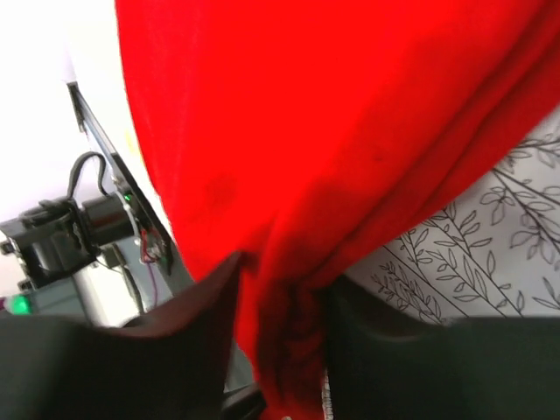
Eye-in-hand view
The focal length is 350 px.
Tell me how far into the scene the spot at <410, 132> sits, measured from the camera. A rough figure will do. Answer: Estimated at 9 centimeters.
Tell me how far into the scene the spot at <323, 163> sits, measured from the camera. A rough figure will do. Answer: Estimated at 10 centimeters.
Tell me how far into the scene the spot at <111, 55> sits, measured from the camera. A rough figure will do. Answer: Estimated at 33 centimeters.
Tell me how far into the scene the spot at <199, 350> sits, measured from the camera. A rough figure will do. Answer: Estimated at 7 centimeters.
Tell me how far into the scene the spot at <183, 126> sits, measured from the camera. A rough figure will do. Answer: Estimated at 16 centimeters.
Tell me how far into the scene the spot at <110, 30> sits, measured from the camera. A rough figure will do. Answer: Estimated at 31 centimeters.
